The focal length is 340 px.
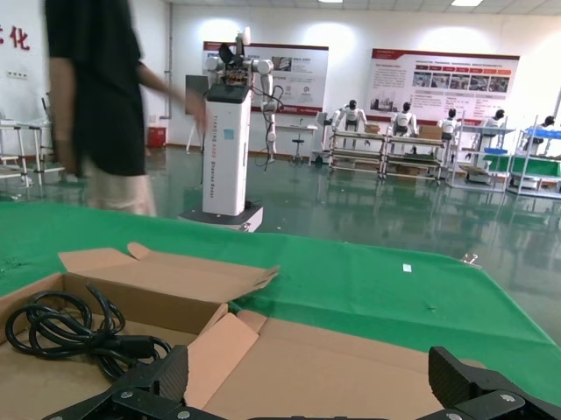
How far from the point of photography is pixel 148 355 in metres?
0.380

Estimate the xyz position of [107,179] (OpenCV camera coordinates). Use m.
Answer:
(-0.699, -0.129, 1.365)

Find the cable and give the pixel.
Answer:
[61,328]

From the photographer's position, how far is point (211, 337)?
369mm

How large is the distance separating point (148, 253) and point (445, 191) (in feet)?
17.681

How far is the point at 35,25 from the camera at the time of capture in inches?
186.38

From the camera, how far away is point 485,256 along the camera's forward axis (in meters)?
2.986

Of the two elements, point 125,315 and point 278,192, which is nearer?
point 125,315

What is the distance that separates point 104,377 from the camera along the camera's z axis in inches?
14.50

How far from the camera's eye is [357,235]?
10.778 feet

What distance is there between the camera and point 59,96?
123.2 centimetres

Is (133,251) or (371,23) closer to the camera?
(133,251)

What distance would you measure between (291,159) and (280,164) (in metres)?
0.385

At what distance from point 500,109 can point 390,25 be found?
237.9 cm

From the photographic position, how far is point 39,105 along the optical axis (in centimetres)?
496.2

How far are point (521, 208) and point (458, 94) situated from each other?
2.438 metres

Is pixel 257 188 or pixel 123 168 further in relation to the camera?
pixel 257 188

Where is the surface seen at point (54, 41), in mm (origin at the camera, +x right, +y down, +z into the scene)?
(-799, -600, 1192)
